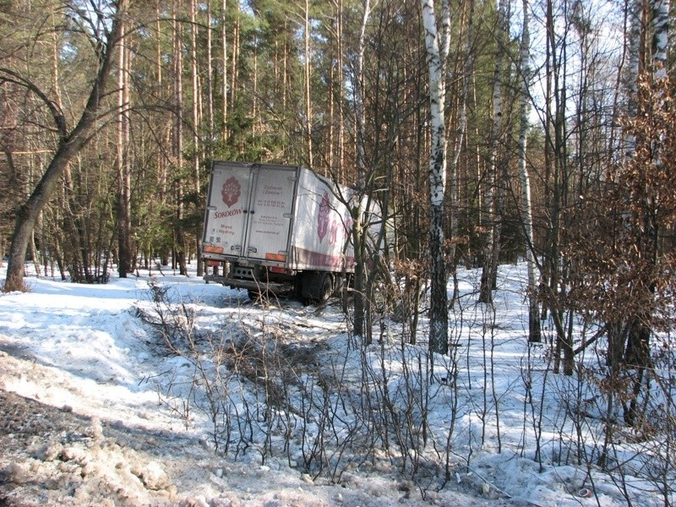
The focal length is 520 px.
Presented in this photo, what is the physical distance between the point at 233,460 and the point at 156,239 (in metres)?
20.2

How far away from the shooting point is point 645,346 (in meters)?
5.22

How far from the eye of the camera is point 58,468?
10.7 ft

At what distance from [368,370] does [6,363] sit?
3868mm

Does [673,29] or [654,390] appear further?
[673,29]

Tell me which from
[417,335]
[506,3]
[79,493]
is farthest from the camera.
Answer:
[506,3]

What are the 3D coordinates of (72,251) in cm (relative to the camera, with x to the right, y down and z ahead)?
(-920, -7, 1797)

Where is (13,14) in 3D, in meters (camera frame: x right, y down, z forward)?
(-6.53, -4.80, 10.43)

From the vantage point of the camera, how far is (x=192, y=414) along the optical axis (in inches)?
208

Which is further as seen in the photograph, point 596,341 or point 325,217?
point 325,217

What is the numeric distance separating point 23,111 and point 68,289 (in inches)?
217

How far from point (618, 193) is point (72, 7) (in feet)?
33.5

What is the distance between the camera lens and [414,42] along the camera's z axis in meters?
10.3

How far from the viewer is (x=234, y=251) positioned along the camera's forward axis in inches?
467

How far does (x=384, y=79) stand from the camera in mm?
8883

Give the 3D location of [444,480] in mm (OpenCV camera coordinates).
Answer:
(850, 1818, 4160)

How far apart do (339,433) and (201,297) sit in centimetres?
781

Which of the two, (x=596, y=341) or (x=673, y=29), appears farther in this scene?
(x=673, y=29)

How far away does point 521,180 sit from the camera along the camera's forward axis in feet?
34.7

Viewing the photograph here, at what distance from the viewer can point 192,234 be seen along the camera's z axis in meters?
20.3

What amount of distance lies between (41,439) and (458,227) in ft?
37.3

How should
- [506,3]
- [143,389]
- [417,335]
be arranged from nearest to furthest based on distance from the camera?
[143,389] < [417,335] < [506,3]

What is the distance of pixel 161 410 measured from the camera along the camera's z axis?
5.37m
